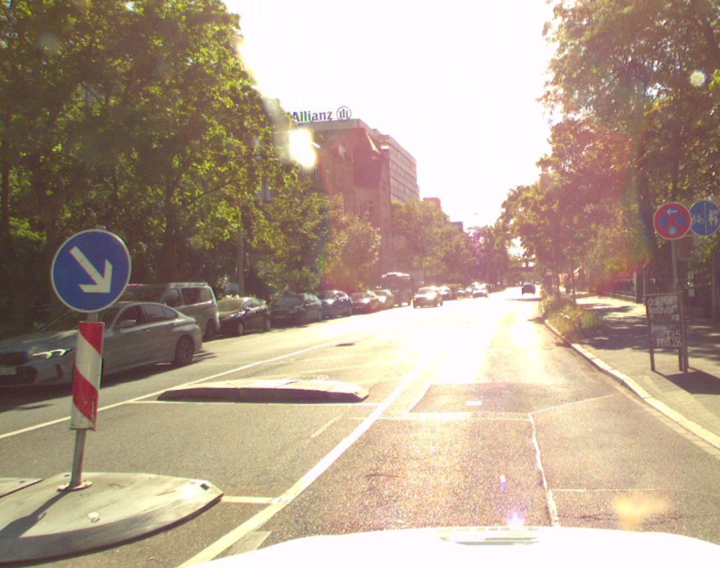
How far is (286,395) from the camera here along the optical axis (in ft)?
30.7

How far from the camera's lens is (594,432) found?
6.32m

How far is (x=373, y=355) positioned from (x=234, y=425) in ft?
22.3

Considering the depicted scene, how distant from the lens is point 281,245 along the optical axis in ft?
126

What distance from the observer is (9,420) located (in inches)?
354

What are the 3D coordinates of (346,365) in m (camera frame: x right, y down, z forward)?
(-0.14, 1.56, 12.62)

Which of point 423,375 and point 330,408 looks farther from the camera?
point 423,375

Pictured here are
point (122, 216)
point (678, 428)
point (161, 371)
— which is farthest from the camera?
point (122, 216)

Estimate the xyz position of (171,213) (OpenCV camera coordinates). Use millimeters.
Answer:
(-6877, -2649, 26317)

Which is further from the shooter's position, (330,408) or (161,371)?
(161,371)

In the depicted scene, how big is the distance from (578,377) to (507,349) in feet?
15.5

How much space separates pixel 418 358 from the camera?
13456 mm

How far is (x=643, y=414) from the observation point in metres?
7.13

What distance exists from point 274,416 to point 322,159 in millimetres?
63141

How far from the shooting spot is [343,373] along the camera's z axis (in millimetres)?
11564

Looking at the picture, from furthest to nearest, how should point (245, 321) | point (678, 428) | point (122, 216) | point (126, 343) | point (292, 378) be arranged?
point (122, 216) > point (245, 321) > point (126, 343) > point (292, 378) > point (678, 428)

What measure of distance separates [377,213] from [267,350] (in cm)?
6274

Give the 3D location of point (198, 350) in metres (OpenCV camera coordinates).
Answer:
(-3.38, 1.46, 15.09)

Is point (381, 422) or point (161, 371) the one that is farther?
point (161, 371)

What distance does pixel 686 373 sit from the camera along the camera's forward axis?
29.9 ft

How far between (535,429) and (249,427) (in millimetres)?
3155

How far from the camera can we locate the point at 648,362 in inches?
407

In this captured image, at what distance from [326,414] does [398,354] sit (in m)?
6.43
